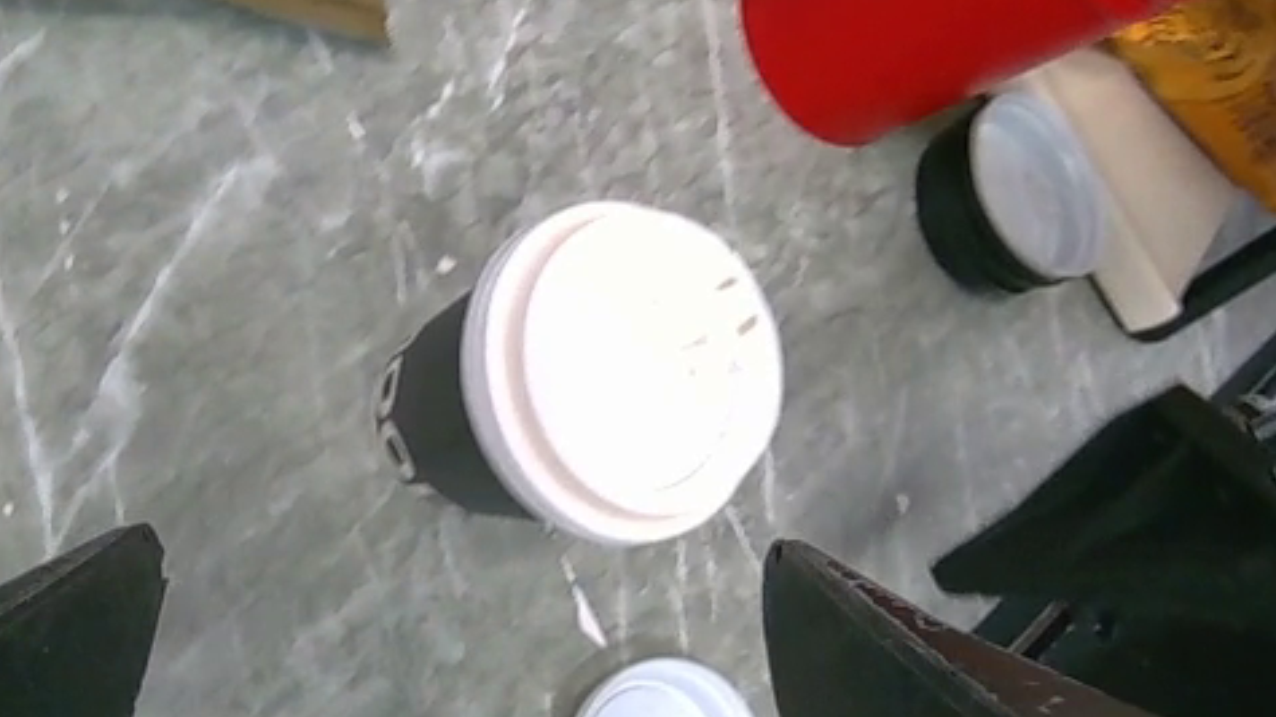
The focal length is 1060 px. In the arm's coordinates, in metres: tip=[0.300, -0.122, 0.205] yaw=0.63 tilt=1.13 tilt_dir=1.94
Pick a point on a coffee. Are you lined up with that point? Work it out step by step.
Coffee: pixel (581, 388)
Where the gripper would land if lowered vertically: (173, 588)
Gap right in the image ≈ 0.070 m
Gap up in the image ≈ 0.048 m
Image right, in the arm's axes = (cos(yaw), sin(yaw)) = (cos(0.63), sin(0.63)) = (0.808, 0.589)
Image up, in the arm's axes = (-sin(yaw), cos(yaw)) = (-0.589, 0.808)
Move = gap right × image right + gap up × image up = 0.070 × (0.808, 0.589) + 0.048 × (-0.589, 0.808) = (0.028, 0.080) m
Goal = tip + move = (0.300, -0.122) + (0.028, 0.080) = (0.328, -0.042) m
Distance to move = √(0.028² + 0.080²) = 0.085 m
Lined up (within 0.02 m)? 0.085 ≥ 0.02, so no
